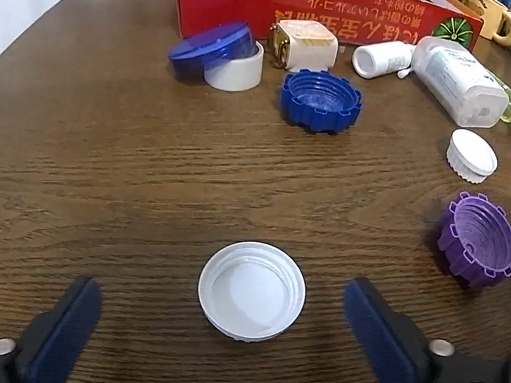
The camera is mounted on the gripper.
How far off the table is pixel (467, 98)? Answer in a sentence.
Relative to the table, the height of pixel (467, 98) is 2.9 centimetres.

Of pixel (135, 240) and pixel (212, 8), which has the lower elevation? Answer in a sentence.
Of pixel (135, 240) and pixel (212, 8), pixel (135, 240) is lower.

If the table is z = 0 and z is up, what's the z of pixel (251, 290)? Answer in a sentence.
Measured up from the table, pixel (251, 290) is at 1.5 centimetres.

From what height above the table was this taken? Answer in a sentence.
The lens's height over the table is 13.3 centimetres.

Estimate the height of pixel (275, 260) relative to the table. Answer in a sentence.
Relative to the table, the height of pixel (275, 260) is 1.6 centimetres.

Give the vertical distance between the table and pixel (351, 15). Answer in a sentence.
Measured up from the table, pixel (351, 15) is at 3.8 centimetres.

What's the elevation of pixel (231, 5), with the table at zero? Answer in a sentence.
Pixel (231, 5) is 3.7 centimetres above the table.

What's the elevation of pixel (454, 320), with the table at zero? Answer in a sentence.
Measured up from the table, pixel (454, 320) is at 0.0 centimetres.

